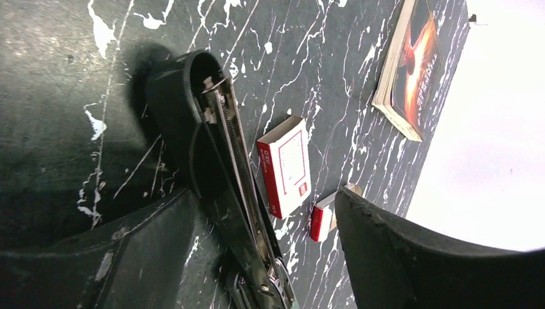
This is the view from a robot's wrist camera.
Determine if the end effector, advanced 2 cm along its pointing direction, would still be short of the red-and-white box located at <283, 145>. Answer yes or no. Yes
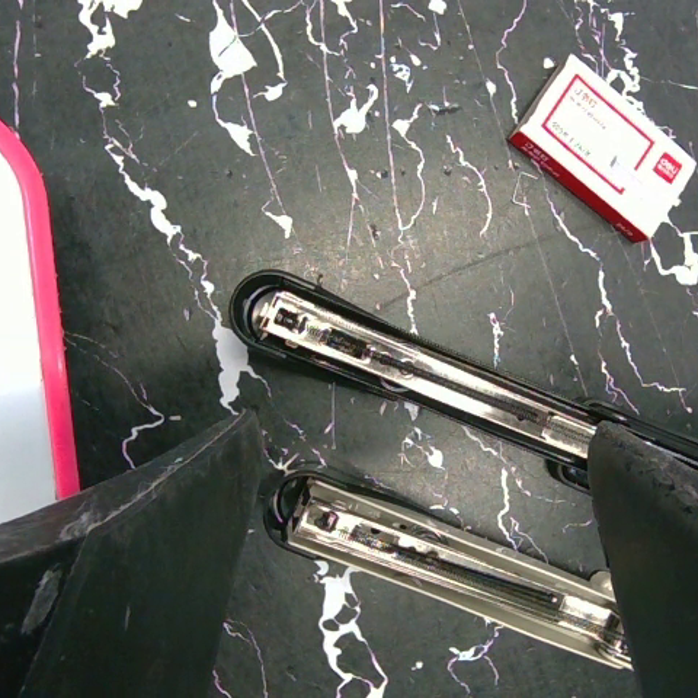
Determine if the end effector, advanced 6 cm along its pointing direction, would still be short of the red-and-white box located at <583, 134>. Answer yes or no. Yes
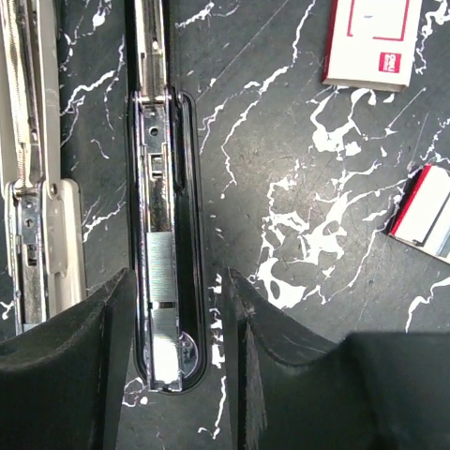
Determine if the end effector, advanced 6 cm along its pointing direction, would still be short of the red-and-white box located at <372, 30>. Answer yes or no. Yes
